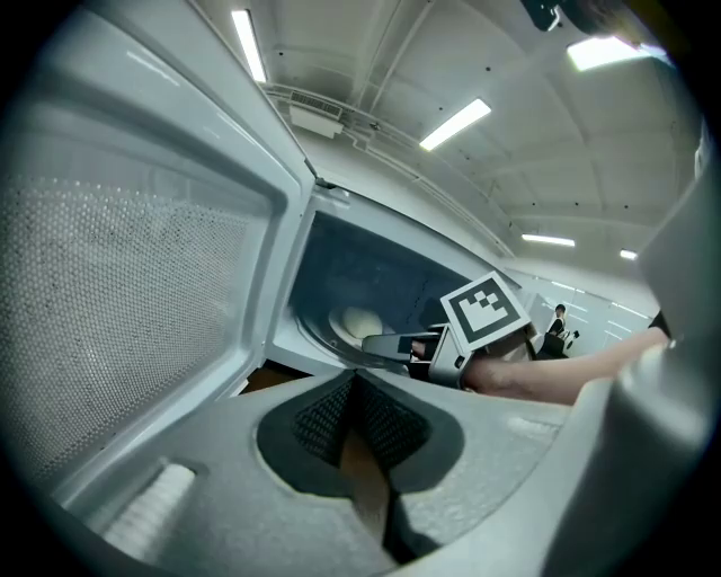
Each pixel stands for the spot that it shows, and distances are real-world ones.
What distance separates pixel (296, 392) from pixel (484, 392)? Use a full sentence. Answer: The direct distance between pixel (296, 392) and pixel (484, 392) works out to 17.1 cm.
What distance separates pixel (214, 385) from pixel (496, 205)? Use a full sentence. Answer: The direct distance between pixel (214, 385) and pixel (496, 205) works out to 519.6 cm.
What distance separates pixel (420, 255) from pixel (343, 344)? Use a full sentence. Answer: The direct distance between pixel (420, 255) and pixel (343, 344) works out to 17.7 cm.
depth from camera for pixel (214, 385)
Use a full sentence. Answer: The camera is separated from pixel (214, 385) by 10.8 cm.
